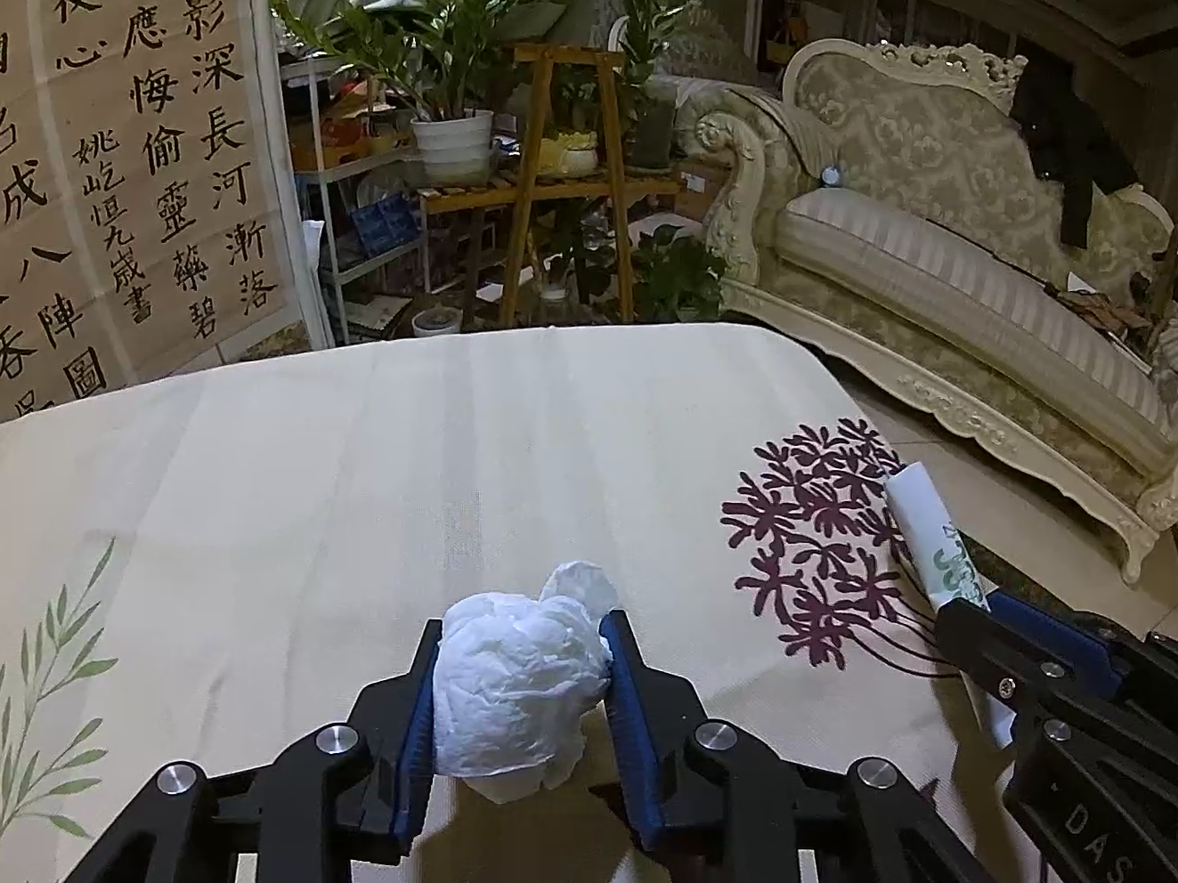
Operator: If something is placed just right of the crumpled white tissue ball near (514, 700) in the picture, is it on the side of the crumpled white tissue ball near (514, 700) that faces the tube near (932, 539)?
Robot: Yes.
Operator: As the camera sees it, on which side, right or left, is the tube near (932, 539) free to be touched without a sideways swipe also catching the crumpled white tissue ball near (514, 700)?
Robot: Right.
Operator: Rebuilding this photo as paper cutout layers, should the tube near (932, 539) be placed behind the crumpled white tissue ball near (514, 700)?
Robot: Yes.
Operator: Pulled directly away from the camera, would the tube near (932, 539) lead the way ahead of the crumpled white tissue ball near (514, 700)?
Robot: Yes.
